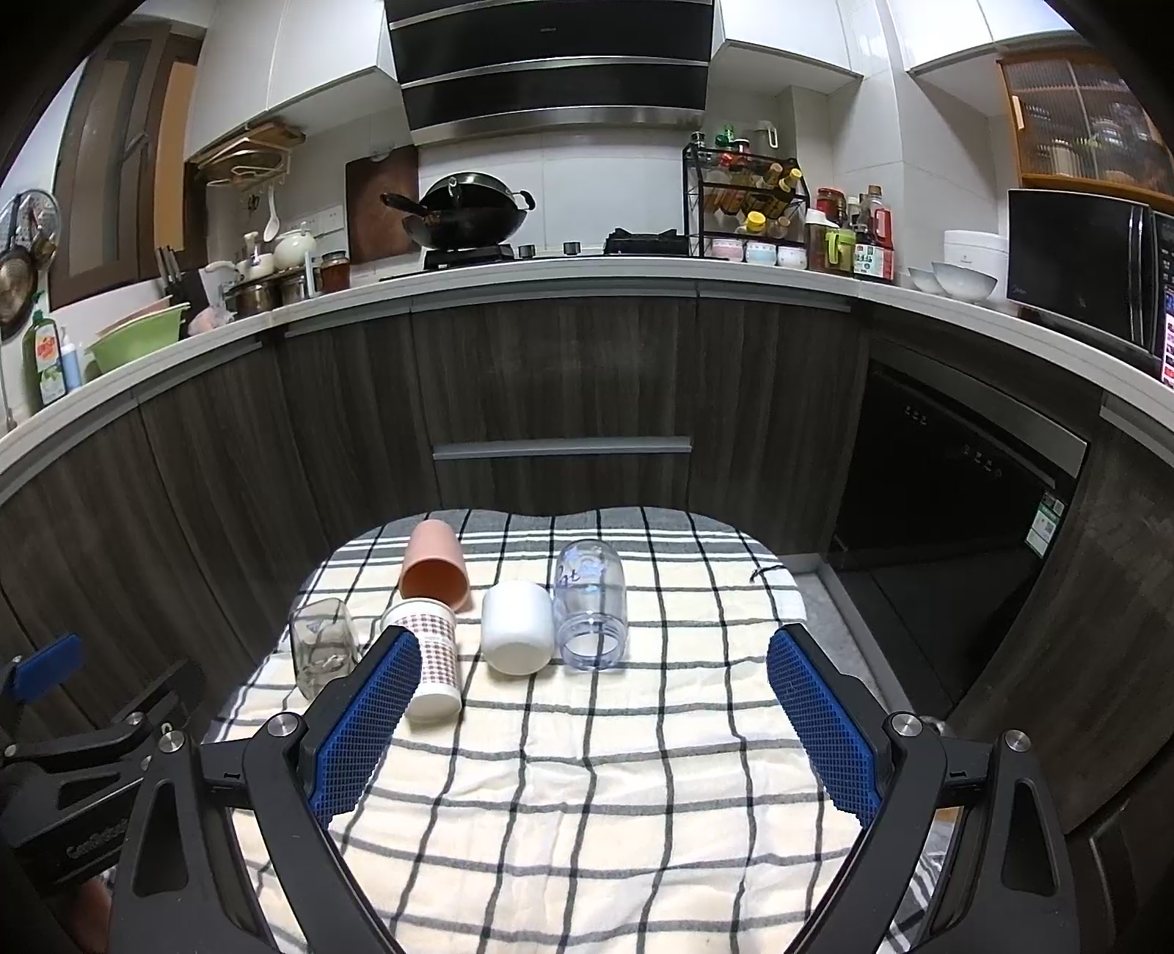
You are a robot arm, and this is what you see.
(1) If a background remover erased everything farther away than the nearer of the wok at <467, 210> and the white cup at <515, 610>, would the wok at <467, 210> be erased?
Options: no | yes
Solution: yes
(2) If the wok at <467, 210> and the white cup at <515, 610> were each packed in a box cut exactly to size, which box would the white cup at <515, 610> go into, the smaller box or the bigger box?
Options: the bigger box | the smaller box
Solution: the smaller box
(3) Should the photographer's focus distance for the white cup at <515, 610> be set farther or nearer compared with that for the wok at <467, 210>?
Options: nearer | farther
Solution: nearer
(4) If the wok at <467, 210> and the white cup at <515, 610> were each laid flat in a case, which would need the longer case, the wok at <467, 210> or the white cup at <515, 610>?
Options: the white cup | the wok
Solution: the wok
